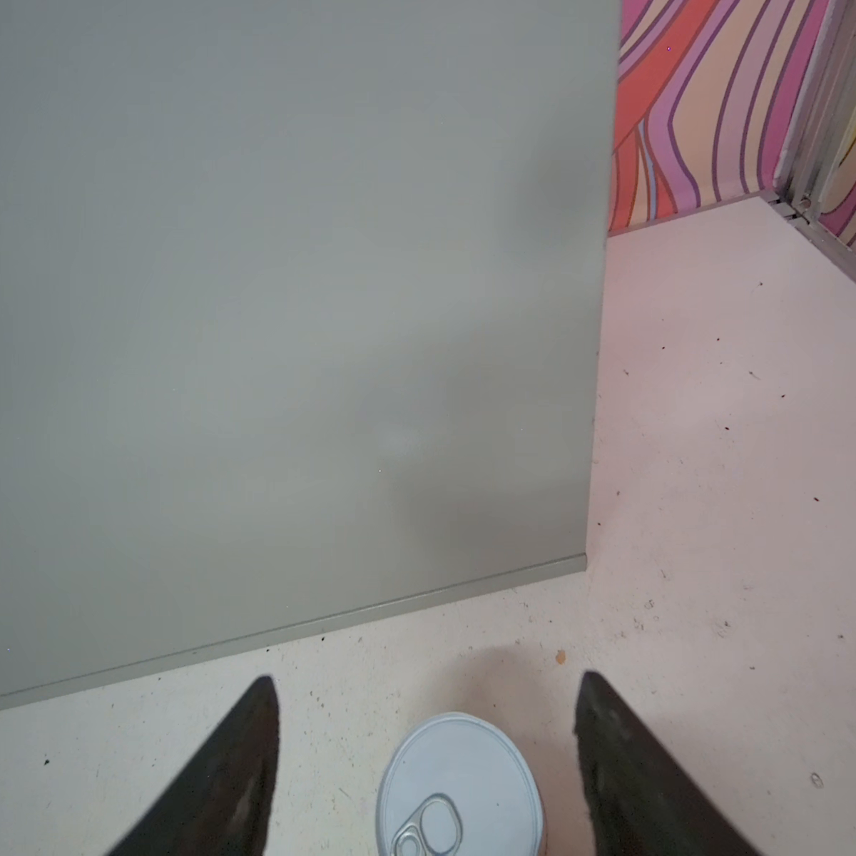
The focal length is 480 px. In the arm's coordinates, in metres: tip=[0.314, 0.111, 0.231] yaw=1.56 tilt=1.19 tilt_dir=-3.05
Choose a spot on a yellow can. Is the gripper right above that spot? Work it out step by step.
Yellow can: pixel (458, 785)
Where the gripper would land: (504, 791)
Error right in the image: about -0.021 m
Error up in the image: about 0.003 m
Image right, in the arm's axes = (cos(yaw), sin(yaw)) = (cos(1.56), sin(1.56)) = (0.011, 1.000)
Image up, in the arm's axes = (-sin(yaw), cos(yaw)) = (-1.000, 0.011)
Move = error right * image right + error up * image up = -0.021 * (0.011, 1.000) + 0.003 * (-1.000, 0.011) = (-0.003, -0.021) m
New position = tip + move = (0.314, 0.111) + (-0.003, -0.021) = (0.311, 0.090) m
Distance to move = sqrt((-0.003)^2 + (-0.021)^2) = 0.021 m
Lined up (within 0.02 m)? 0.021 >= 0.02, so no
